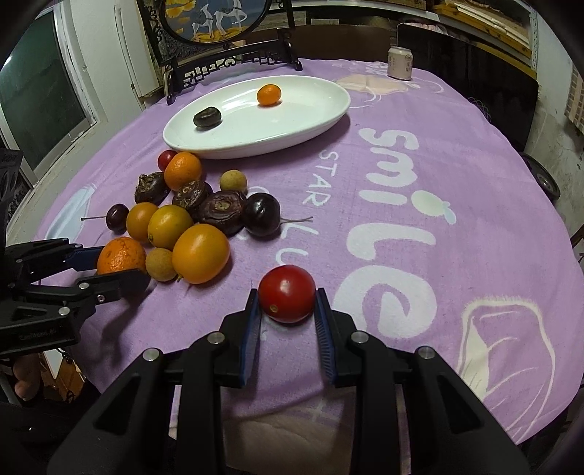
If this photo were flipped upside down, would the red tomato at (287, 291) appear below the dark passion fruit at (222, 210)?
No
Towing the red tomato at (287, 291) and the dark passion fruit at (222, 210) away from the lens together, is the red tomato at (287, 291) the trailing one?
Yes
